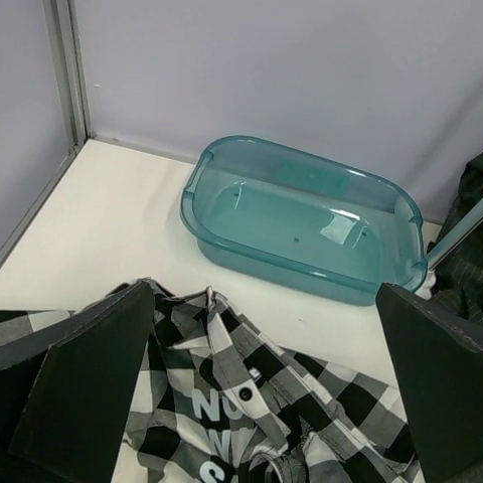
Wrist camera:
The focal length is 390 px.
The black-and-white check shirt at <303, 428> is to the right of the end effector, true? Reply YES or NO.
YES
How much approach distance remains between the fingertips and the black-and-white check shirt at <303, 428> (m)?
0.035 meters
